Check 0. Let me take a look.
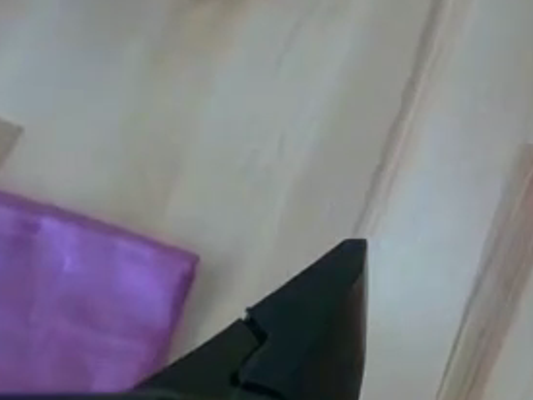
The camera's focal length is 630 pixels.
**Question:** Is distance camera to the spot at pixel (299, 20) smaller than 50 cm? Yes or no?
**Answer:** Yes

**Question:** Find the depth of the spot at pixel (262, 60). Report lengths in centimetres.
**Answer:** 28.5 cm

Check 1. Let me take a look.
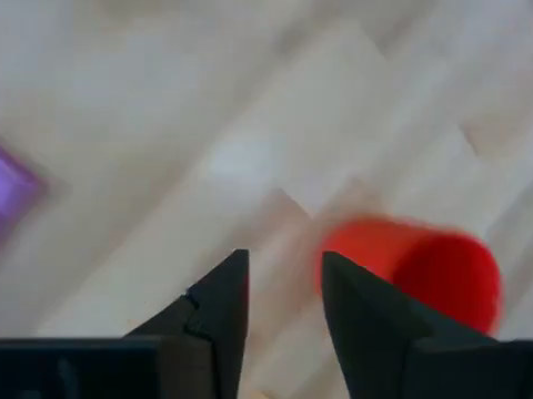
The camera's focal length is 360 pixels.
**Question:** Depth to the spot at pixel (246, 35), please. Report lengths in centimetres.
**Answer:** 25.0 cm

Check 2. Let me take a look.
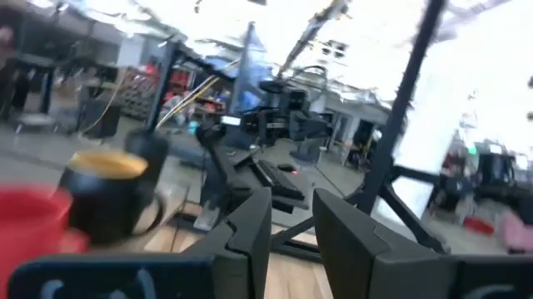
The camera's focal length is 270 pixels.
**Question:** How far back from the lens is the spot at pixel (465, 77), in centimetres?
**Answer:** 265.8 cm

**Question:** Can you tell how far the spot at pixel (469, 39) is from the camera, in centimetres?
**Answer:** 259.9 cm

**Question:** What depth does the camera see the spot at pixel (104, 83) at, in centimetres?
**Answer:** 332.7 cm

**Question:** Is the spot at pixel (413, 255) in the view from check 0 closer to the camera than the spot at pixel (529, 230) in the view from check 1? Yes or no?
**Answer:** Yes

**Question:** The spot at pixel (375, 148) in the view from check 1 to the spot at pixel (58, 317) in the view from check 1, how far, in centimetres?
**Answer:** 26.0 cm

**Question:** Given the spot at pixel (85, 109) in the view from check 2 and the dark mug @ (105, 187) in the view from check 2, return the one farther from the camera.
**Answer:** The spot at pixel (85, 109) in the view from check 2

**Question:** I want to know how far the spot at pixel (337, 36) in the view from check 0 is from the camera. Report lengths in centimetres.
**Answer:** 28.6 cm

